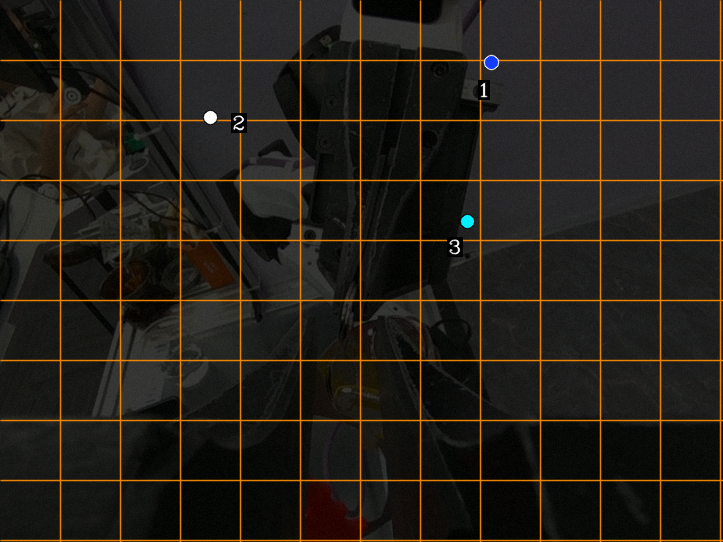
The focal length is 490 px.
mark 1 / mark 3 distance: 27cm
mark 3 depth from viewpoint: 83cm
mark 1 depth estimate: 65cm
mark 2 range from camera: 64cm
